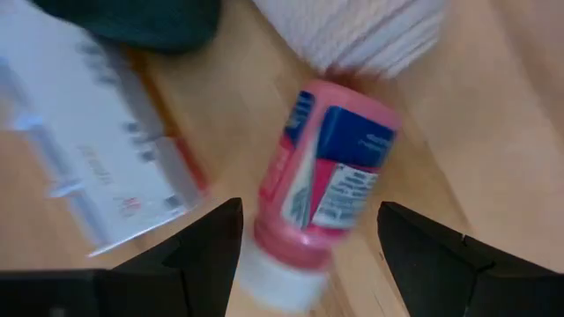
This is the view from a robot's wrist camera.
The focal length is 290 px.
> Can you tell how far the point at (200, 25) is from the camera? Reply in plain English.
Maybe 10.7 centimeters.
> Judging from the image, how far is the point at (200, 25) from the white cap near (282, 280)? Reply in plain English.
It comes to 9.9 centimeters.
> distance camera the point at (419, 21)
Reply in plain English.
About 7.6 centimeters.
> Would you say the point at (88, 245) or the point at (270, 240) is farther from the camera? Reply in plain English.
Looks like the point at (88, 245).
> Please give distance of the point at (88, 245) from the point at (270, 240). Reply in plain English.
About 10.9 centimeters.
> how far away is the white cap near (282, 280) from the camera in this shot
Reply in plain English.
Depth: 10.3 centimeters.
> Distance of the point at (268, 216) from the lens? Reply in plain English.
Roughly 10.2 centimeters.
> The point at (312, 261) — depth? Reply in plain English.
Approximately 10.2 centimeters.
